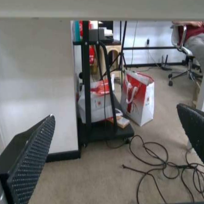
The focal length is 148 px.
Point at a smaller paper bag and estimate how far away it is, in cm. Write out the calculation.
Location: (139, 100)
Endpoints: (121, 96), (154, 100)
Apparent size = sqrt((154 - 121)^2 + (100 - 96)^2) = 33 px
Actual size ≈ 30.9 cm
Distance = focal length * actual size / apparent size = 148 * 30.9 / 33 = 138.6 cm
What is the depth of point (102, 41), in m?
0.951
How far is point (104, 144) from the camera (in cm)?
110.4
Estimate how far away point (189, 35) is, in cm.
197.8
